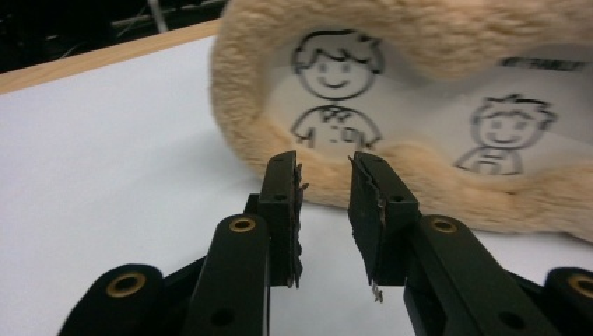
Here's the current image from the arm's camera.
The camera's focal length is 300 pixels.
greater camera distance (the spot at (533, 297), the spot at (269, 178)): the spot at (269, 178)
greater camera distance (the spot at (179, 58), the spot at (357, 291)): the spot at (179, 58)
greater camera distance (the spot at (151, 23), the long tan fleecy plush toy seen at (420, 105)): the spot at (151, 23)
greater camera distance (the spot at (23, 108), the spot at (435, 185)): the spot at (23, 108)
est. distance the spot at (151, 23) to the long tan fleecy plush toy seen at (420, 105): 1.746m
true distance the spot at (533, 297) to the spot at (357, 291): 0.102m
